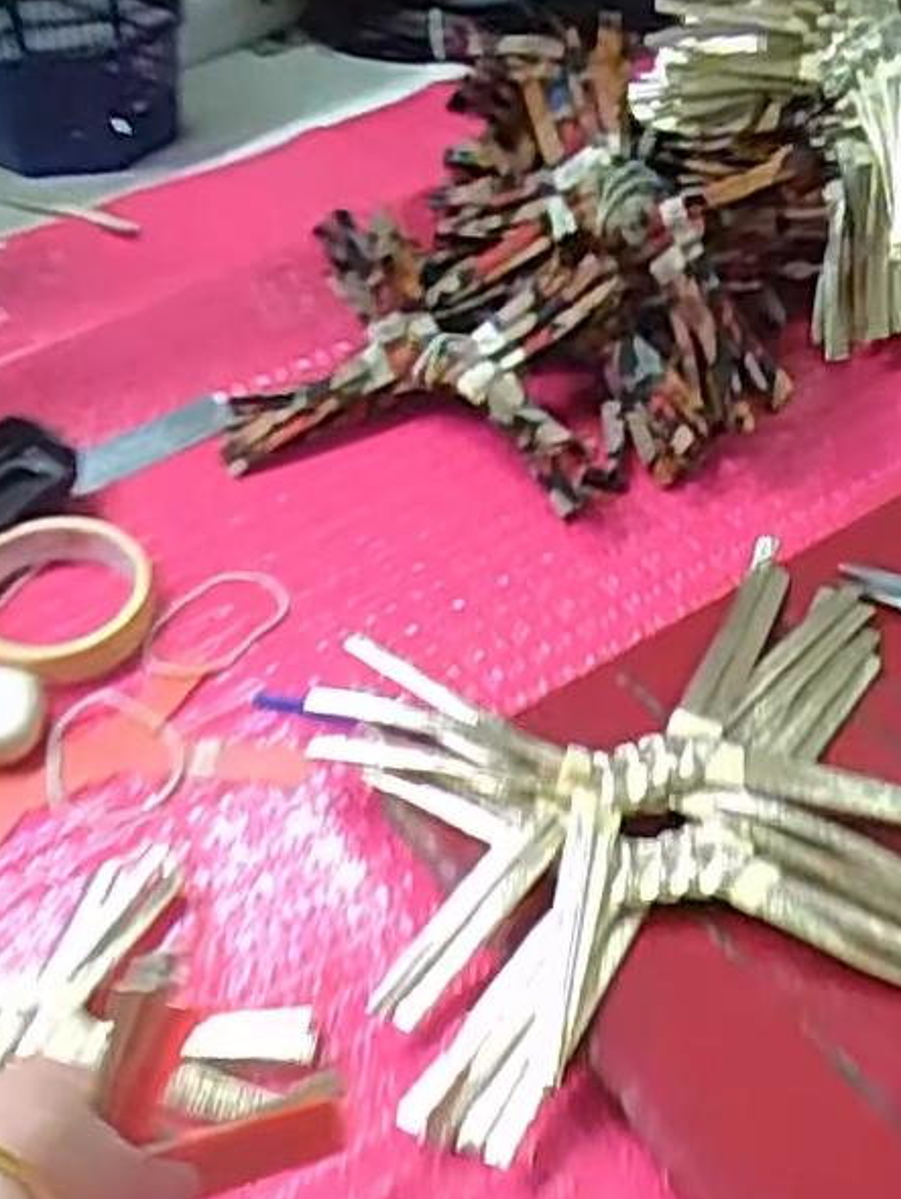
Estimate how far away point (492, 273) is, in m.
0.524
